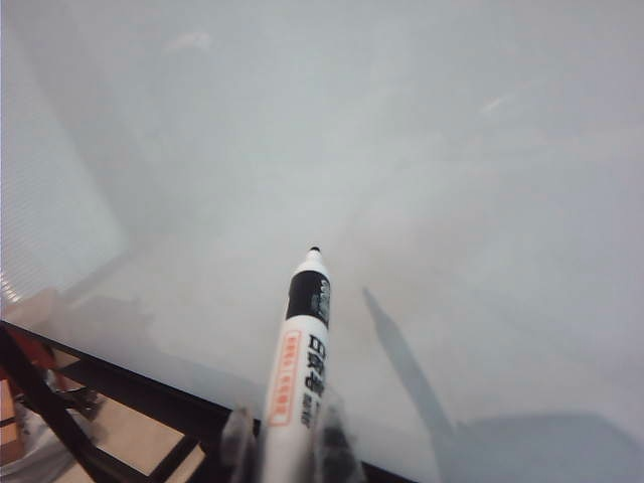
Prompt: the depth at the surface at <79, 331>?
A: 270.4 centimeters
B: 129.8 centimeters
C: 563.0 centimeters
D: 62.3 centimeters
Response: D

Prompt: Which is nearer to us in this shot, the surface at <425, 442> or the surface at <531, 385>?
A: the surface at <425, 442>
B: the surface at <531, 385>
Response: B

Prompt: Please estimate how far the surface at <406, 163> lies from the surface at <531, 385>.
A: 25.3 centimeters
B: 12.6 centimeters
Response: B

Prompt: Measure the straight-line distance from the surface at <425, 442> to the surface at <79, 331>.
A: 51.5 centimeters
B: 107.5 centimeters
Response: A

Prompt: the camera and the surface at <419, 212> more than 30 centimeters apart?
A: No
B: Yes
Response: A

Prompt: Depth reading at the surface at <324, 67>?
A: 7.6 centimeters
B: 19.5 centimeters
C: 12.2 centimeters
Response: B

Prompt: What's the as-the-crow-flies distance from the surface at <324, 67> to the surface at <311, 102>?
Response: 1.8 centimeters.

